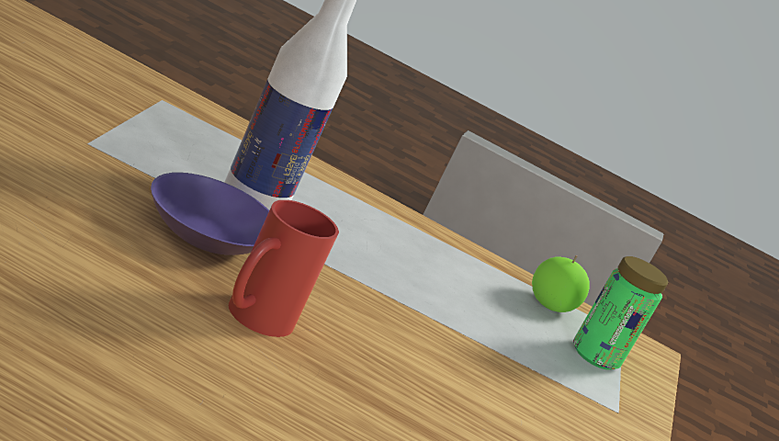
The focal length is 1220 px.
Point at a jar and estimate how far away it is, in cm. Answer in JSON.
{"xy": [620, 313], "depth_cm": 135.6}
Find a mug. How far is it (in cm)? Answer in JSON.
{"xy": [282, 268], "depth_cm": 110.6}
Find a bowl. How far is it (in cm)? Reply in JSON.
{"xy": [208, 212], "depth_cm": 129.5}
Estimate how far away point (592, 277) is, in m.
4.047
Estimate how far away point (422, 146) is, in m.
4.965
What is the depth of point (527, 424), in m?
1.199
